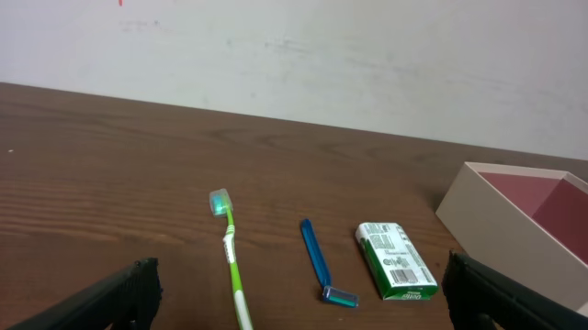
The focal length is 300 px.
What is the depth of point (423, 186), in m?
0.502
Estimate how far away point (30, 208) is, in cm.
30.0
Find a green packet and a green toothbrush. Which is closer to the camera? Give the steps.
Green packet: pixel (402, 276), depth ≈ 28.8 cm
Green toothbrush: pixel (221, 205), depth ≈ 34.5 cm
Depths: 28.8 < 34.5
Closer to the camera: green packet
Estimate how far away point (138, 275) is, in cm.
8.3
